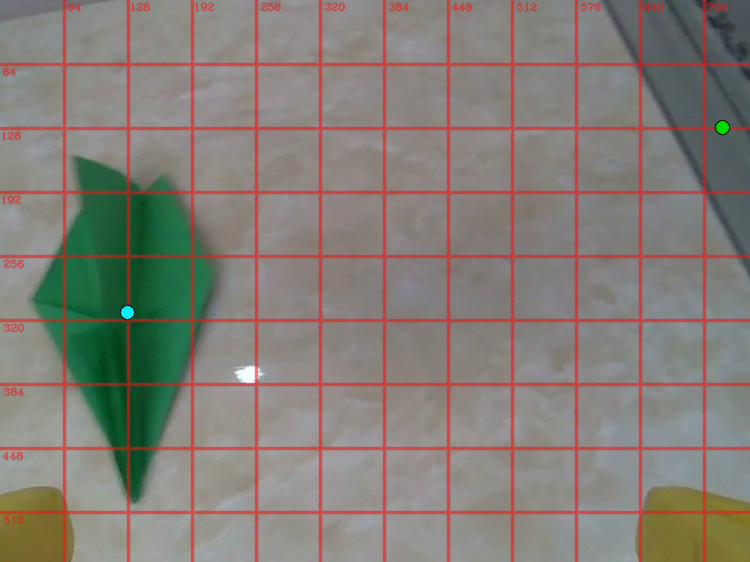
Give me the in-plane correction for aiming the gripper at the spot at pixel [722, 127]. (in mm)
right 249 mm; up 6 mm
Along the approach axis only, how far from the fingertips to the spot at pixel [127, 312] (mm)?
225 mm
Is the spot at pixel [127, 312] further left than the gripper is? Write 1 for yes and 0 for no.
1
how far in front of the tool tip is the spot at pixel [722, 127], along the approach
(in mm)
327 mm
